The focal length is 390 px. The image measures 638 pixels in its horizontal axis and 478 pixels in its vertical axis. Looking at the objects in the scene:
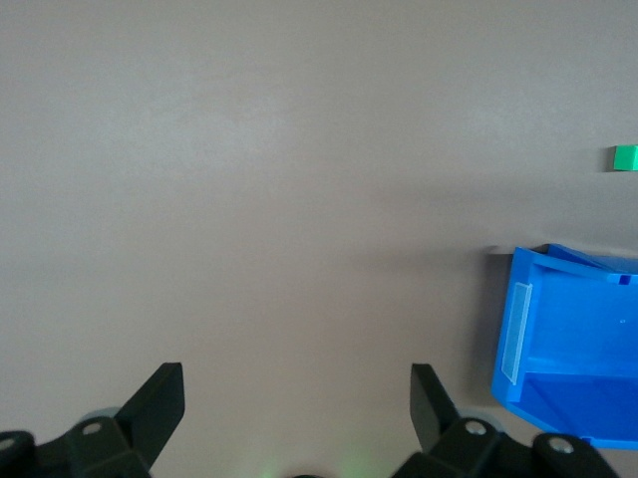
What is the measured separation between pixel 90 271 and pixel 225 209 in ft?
0.810

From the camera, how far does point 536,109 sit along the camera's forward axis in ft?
1.791

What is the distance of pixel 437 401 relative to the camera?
0.395 feet

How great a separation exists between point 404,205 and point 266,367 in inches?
13.71

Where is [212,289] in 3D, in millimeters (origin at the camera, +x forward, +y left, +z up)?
(617, 174, -74)

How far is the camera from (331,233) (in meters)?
0.593

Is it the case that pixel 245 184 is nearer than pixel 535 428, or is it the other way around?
pixel 245 184

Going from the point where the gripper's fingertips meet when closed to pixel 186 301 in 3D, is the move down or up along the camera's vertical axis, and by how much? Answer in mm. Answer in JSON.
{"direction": "down", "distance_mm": 32}

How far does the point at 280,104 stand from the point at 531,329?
1.582 feet

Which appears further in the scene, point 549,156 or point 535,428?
point 535,428

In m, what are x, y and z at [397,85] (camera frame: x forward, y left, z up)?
(0.543, -0.106, 0.223)

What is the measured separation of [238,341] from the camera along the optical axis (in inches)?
25.04

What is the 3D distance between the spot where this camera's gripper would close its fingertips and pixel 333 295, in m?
0.451

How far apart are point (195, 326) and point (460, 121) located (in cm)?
51.6

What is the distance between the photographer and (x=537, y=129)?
0.552 m

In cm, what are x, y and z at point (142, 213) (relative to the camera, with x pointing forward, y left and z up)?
(59.3, 27.7, 4.6)

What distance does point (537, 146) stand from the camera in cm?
55.7

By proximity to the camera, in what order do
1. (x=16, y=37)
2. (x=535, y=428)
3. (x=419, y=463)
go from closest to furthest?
1. (x=419, y=463)
2. (x=16, y=37)
3. (x=535, y=428)

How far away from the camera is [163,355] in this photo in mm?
645

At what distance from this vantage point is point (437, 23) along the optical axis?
0.524m

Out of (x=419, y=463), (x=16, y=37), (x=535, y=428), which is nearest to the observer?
(x=419, y=463)

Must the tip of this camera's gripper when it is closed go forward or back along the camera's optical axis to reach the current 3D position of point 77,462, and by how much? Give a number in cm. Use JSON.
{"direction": "back", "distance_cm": 7.2}

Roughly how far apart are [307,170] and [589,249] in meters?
0.449

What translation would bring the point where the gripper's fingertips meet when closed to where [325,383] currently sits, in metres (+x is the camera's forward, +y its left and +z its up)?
(0.485, -0.016, -0.175)

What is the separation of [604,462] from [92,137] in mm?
663

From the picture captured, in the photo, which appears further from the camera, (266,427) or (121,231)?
(266,427)

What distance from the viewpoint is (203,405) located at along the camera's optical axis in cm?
66.5
